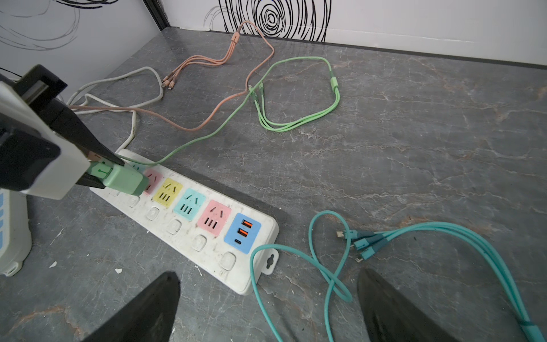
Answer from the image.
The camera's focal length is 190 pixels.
Robot, how far forward along the approach axis is the white power strip near (213, 229) from your fingertips? Roughly is fine.
About 4 inches.
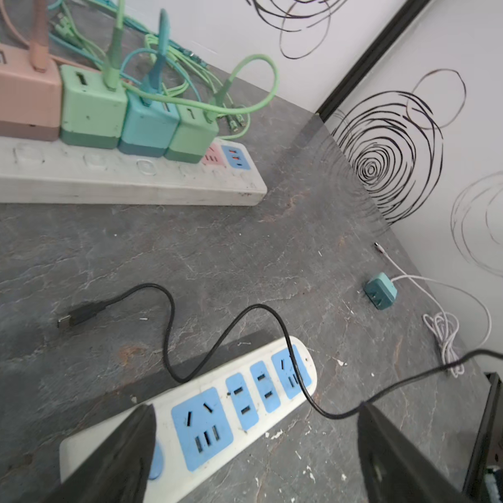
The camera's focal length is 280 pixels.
Robot, how far forward along the approach axis is the teal adapter near (381, 292) from your fingertips? Roughly is fine.
About 11 inches.
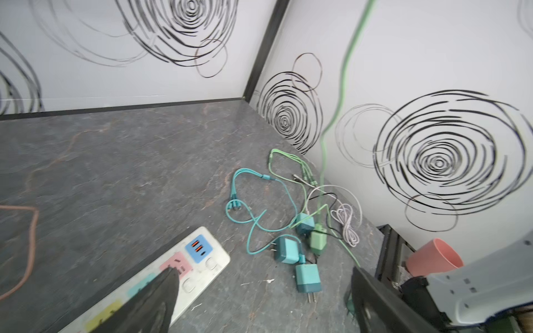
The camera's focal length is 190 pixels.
Robot, how far forward along the approach axis is the white power strip from your fingertips? Roughly is fine.
About 6 inches.
